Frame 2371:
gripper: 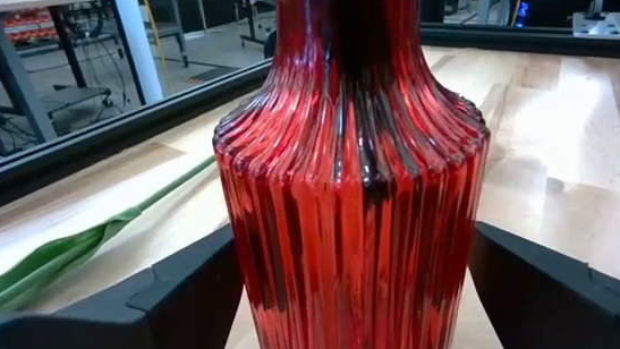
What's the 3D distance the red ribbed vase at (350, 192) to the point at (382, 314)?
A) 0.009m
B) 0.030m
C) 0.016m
B)
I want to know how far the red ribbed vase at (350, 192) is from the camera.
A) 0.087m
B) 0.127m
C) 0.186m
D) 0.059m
D)
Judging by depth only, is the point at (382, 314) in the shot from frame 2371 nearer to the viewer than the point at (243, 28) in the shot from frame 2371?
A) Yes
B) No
A)
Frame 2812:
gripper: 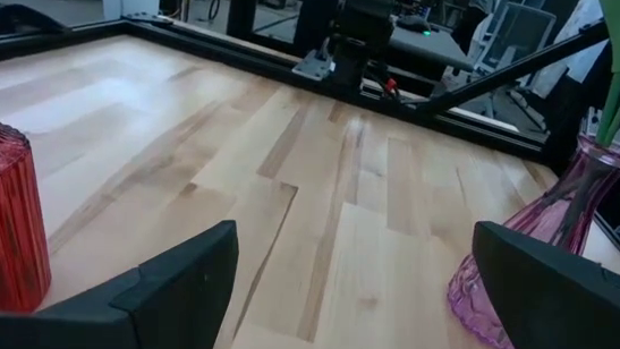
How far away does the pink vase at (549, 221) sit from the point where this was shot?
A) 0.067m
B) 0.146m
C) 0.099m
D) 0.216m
D)
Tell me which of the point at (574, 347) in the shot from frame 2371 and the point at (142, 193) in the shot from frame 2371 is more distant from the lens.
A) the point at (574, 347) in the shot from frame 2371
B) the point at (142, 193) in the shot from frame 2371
B)
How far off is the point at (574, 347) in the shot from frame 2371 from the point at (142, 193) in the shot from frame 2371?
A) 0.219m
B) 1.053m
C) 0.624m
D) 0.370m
A)
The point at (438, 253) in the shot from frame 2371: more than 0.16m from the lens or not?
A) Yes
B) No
B)
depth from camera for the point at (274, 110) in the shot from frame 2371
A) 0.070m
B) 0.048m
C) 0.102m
A)
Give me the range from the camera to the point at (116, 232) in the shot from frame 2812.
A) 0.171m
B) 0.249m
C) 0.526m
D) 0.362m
B)
